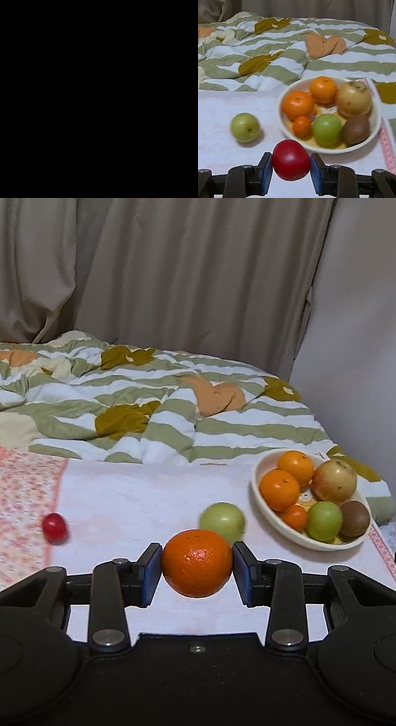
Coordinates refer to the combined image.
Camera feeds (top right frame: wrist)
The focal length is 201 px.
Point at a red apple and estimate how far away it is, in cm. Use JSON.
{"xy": [291, 163], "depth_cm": 13.1}
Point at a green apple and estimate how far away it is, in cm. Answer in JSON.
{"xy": [244, 127], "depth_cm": 33.8}
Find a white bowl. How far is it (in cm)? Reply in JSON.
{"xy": [284, 121], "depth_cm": 36.8}
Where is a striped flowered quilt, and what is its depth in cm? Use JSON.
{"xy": [260, 52], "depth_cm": 94.9}
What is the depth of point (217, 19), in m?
1.360
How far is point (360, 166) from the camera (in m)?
0.315
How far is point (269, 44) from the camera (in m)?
0.982
